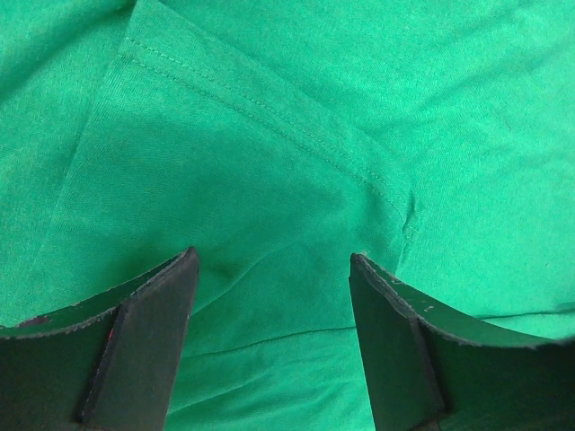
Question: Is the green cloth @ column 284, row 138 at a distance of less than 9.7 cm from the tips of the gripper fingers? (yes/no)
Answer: yes

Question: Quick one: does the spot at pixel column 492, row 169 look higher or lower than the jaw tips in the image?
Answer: higher

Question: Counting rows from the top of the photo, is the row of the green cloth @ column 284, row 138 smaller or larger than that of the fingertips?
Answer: smaller

